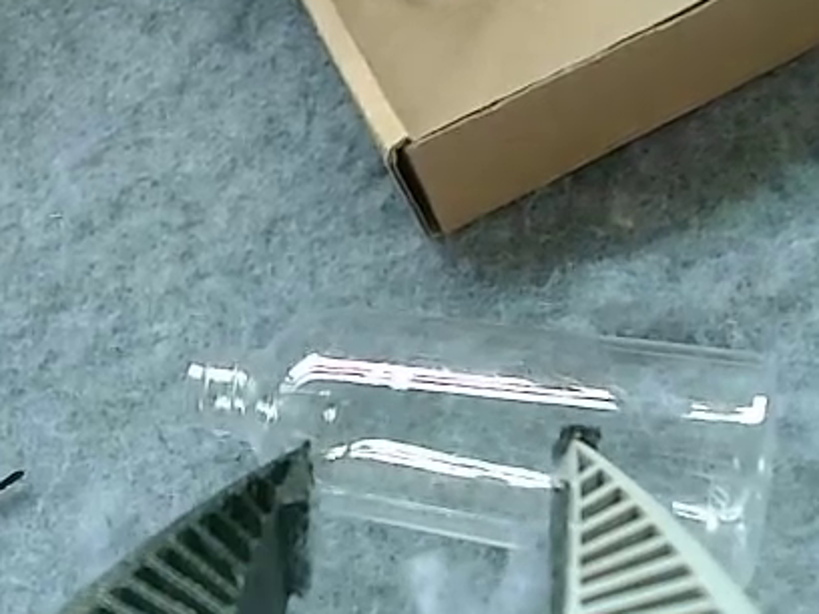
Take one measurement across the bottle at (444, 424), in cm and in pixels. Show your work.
Actual span ~ 12.6 cm
Endpoints: (195, 390), (769, 470)
Span in the image = sqrt((769 - 195)**2 + (470 - 390)**2) = 580 px
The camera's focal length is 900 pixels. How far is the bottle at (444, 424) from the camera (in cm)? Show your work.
Depth = focal length * actual span / span in the image = 900 * 12.6 / 580 = 19.6 cm
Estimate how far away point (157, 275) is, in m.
0.232
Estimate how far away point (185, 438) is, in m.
0.215
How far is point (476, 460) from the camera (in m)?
0.193
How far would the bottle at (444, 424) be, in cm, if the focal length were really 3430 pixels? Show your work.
Depth = focal length * actual span / span in the image = 3430 * 12.6 / 580 = 74.5 cm
